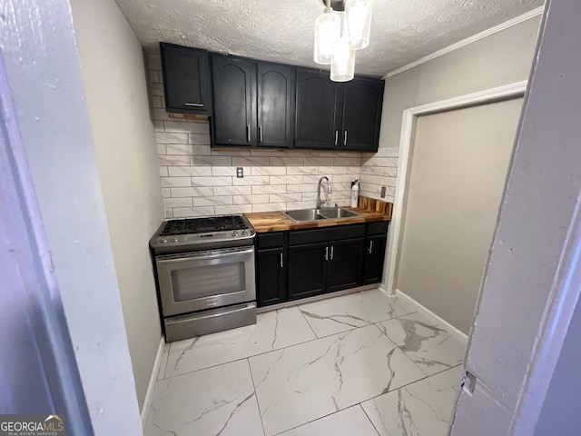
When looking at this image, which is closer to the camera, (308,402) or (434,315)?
(308,402)

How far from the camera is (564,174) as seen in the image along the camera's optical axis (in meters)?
0.39

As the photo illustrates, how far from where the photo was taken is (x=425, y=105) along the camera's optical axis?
6.64 feet

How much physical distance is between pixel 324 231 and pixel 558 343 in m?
1.84

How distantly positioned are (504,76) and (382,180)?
1.20m

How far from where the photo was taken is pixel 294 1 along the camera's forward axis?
4.26 feet

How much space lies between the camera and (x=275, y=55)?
1.97 m

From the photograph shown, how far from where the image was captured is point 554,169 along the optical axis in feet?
1.30

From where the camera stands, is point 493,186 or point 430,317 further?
point 430,317

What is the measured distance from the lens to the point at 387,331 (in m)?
2.04

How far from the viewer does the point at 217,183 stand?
93.7 inches

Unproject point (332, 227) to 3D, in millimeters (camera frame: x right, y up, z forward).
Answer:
(413, -93, 2295)

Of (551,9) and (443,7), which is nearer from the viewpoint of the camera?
(551,9)

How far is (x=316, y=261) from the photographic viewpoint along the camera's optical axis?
7.63ft

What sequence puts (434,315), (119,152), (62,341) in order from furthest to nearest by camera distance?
(434,315)
(119,152)
(62,341)

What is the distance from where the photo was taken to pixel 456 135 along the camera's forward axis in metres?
1.90

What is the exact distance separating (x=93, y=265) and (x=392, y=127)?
261 cm

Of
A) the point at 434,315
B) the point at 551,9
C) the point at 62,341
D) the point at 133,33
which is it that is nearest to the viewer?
the point at 62,341

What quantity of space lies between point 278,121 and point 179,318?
1.90 metres

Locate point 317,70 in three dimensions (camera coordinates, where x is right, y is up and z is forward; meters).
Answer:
(0.25, 1.39, 2.20)

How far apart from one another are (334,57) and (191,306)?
1986mm

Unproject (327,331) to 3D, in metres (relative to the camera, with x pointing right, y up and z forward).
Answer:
(0.32, -0.97, 2.02)

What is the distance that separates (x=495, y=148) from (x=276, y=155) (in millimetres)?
1826
